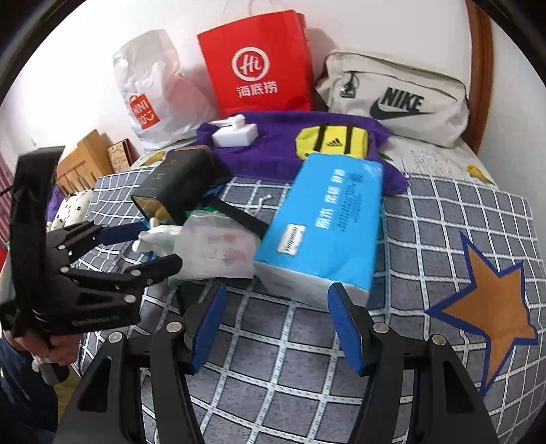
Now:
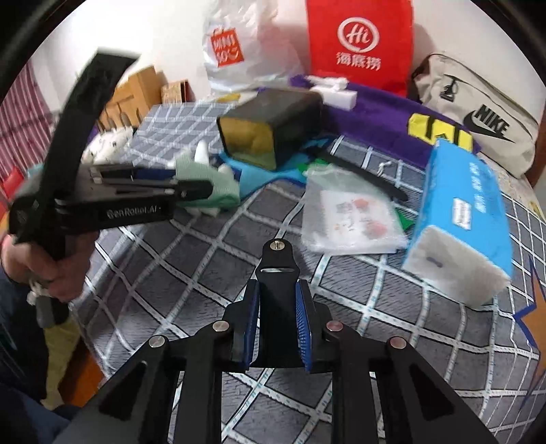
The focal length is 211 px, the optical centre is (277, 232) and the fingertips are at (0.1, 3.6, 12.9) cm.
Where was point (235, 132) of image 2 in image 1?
[144, 204]
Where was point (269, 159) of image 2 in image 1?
[170, 221]
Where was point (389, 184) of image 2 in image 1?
[268, 215]
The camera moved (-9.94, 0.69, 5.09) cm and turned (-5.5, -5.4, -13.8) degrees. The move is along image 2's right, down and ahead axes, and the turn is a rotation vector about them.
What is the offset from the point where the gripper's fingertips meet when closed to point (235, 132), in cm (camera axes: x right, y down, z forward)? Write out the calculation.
Match in image 1: (144, 204)
Lens distortion: too large to triangulate
Estimated depth ≈ 21.2 cm
Right of the camera ≈ -4.6 cm
Down from the camera ≈ -11.1 cm
Offset = (right, down, depth) − fingertips = (-4.6, -11.1, 21.2) − (0.1, 3.6, 12.9) = (-4.7, -14.7, 8.3) cm
Between the fingers? no
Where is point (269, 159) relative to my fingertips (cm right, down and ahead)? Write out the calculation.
Match in image 1: (170, 221)
Lens distortion: too large to triangulate
Estimated depth ≈ 21.5 cm
Right of the camera ≈ -0.9 cm
Down from the camera ≈ -7.8 cm
Offset = (right, down, depth) − fingertips = (-0.9, -7.8, 21.5) − (0.1, 3.6, 12.9) = (-1.0, -11.4, 8.6) cm
Between the fingers? no
